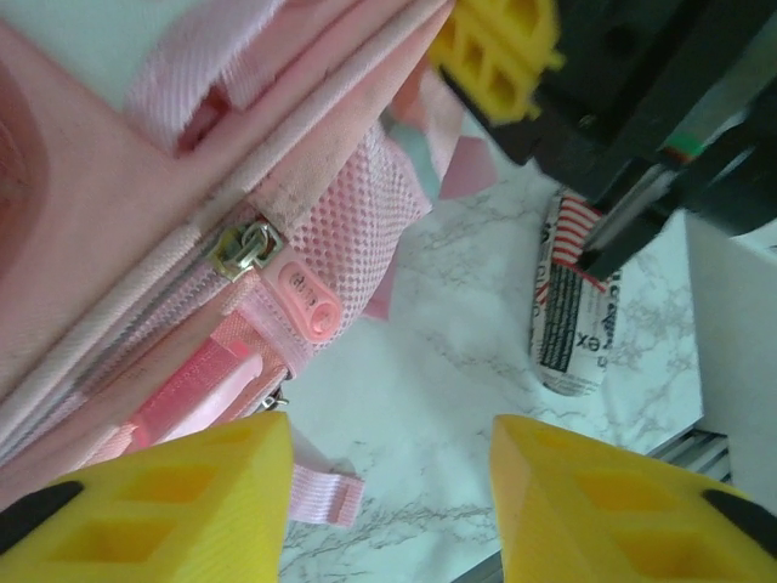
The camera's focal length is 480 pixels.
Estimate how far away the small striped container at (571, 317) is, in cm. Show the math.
True size ≈ 5.9 cm
Edges: (535, 288), (617, 299)
Size in the image = sqrt((617 - 535)^2 + (299 - 288)^2) = 83 px
Depth = focal length * true size / size in the image = 480 * 5.9 / 83 = 34.1 cm
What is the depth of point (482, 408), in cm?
31.5
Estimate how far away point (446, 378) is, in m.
0.297
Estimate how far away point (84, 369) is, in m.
0.096
